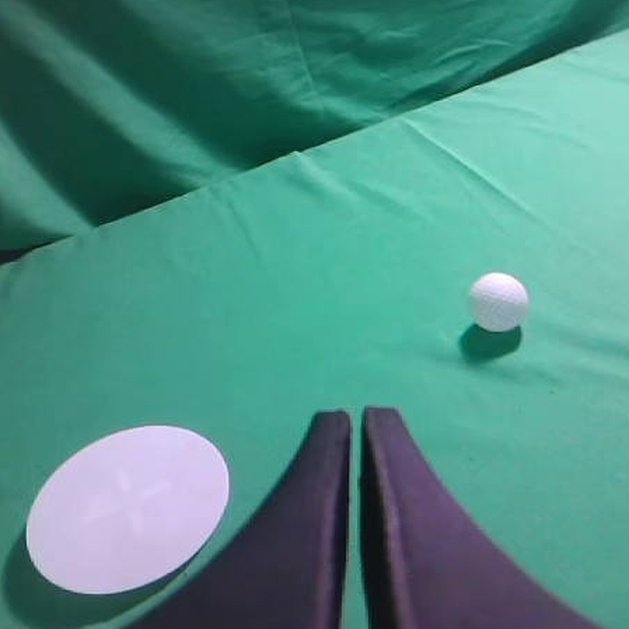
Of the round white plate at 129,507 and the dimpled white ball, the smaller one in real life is the dimpled white ball.
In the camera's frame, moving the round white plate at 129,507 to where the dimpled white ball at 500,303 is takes 23.1cm right, 12.1cm up and 4.0cm forward.
